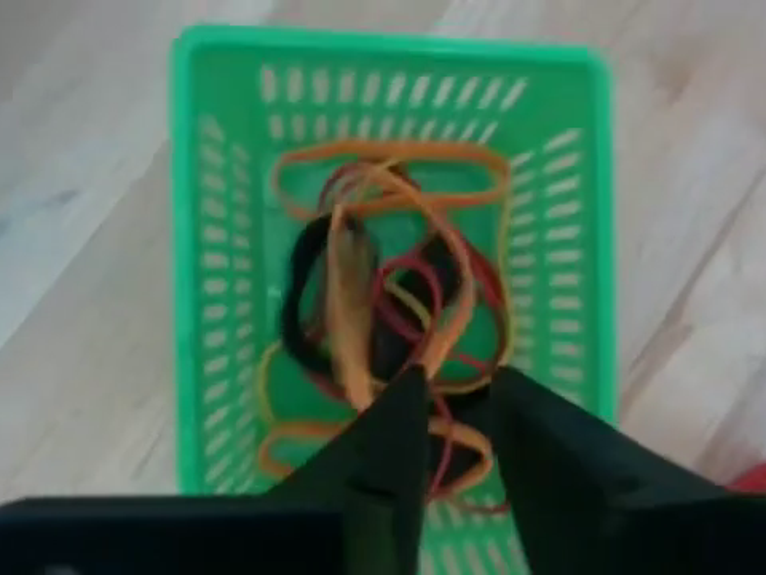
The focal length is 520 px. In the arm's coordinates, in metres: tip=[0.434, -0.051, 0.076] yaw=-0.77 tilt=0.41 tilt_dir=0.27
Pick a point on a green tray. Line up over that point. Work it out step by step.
Green tray: at (278, 90)
Where the gripper would land: (404, 352)
Error right in the picture ≈ -0.039 m
Error up in the picture ≈ 0.076 m
Picture right, in the arm's axes = (cos(yaw), sin(yaw)) = (cos(-0.77), sin(-0.77)) = (0.718, -0.696)
Picture up, in the arm's axes = (-sin(yaw), cos(yaw)) = (0.696, 0.718)
Move = error right × picture right + error up × picture up = -0.039 × (0.718, -0.696) + 0.076 × (0.696, 0.718) = (0.025, 0.082) m
Target = tip + move = (0.434, -0.051) + (0.025, 0.082) = (0.459, 0.031) m
Distance to move = √(0.025² + 0.082²) = 0.086 m
Lined up before moving (within 0.02 m)? 0.086 ≥ 0.02, so no
